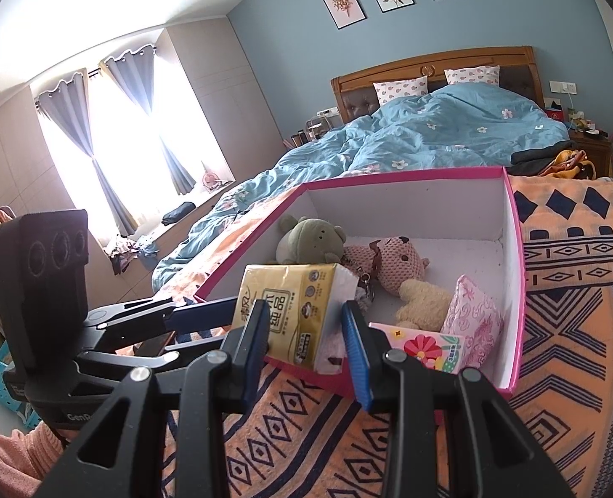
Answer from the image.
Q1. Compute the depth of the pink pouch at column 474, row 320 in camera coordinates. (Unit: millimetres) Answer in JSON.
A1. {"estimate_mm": 161}

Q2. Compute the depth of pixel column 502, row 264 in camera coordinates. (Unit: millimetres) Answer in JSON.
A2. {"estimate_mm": 241}

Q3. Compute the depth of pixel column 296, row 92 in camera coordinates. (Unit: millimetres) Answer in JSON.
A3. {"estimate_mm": 2333}

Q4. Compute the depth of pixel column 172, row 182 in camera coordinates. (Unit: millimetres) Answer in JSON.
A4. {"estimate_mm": 2269}

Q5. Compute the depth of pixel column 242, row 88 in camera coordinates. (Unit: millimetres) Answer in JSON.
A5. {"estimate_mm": 2371}

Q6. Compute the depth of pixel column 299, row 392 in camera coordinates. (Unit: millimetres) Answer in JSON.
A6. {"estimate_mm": 239}

